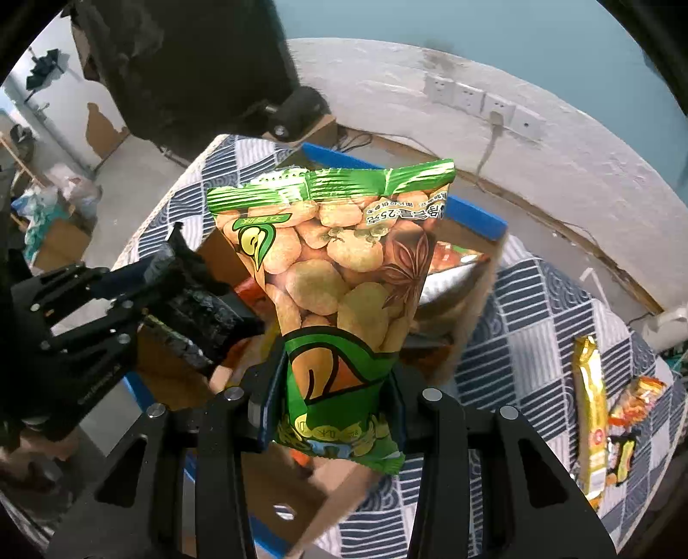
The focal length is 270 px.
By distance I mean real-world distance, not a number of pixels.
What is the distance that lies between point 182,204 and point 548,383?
2.000ft

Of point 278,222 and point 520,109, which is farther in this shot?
point 520,109

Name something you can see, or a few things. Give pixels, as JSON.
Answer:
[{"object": "gold snack bar", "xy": [591, 409]}]

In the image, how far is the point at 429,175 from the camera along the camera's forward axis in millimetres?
81

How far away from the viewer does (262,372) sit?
0.089 m

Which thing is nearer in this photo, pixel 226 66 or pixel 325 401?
pixel 325 401

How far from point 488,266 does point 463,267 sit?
0.082 feet

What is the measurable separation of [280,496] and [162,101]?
2.908ft

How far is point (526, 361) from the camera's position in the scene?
0.721ft

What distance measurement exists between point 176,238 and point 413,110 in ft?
2.620

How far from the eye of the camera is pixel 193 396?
0.257m

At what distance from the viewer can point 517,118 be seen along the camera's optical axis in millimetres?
466

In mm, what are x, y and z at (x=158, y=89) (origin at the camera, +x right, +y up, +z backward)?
(-479, 520, -468)

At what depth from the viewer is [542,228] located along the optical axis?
0.646 m

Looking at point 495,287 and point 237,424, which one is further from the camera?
point 495,287

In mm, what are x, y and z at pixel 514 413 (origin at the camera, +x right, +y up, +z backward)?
(57, -42, -61)

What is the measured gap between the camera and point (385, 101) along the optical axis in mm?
703

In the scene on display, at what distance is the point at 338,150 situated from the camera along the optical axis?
91.6 cm
